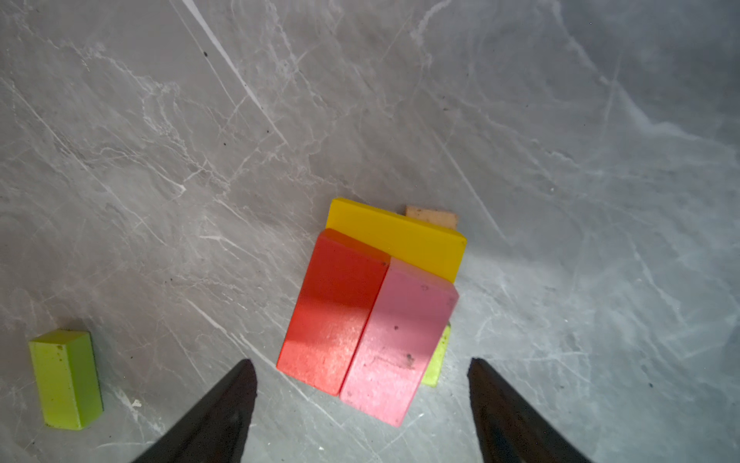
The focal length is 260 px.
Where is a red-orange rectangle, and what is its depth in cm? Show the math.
Pixel: (334, 308)
Endpoints: (302, 381), (358, 241)
Size in pixels = √((358 − 302)² + (381 − 241)²) = 151 px
Physical size ≈ 6.2 cm
Distance from the camera = focal length × physical size / size in pixels = 260 × 6.2 / 151 = 10.7 cm
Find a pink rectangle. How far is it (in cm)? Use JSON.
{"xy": [396, 340], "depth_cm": 10.3}
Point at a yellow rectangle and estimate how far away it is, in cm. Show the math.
Pixel: (400, 234)
Endpoints: (331, 203), (461, 260)
Size in pixels = √((461 − 331)² + (260 − 203)²) = 142 px
Physical size ≈ 6.0 cm
Distance from the camera = focal length × physical size / size in pixels = 260 × 6.0 / 142 = 11.0 cm
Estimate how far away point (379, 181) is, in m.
0.14
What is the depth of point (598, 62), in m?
0.12
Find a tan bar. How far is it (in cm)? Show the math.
Pixel: (433, 217)
Endpoints: (405, 208), (457, 222)
Size in pixels = √((457 − 405)² + (222 − 208)²) = 54 px
Physical size ≈ 2.5 cm
Distance from the camera = focal length × physical size / size in pixels = 260 × 2.5 / 54 = 12.0 cm
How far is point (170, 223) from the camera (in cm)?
16.1
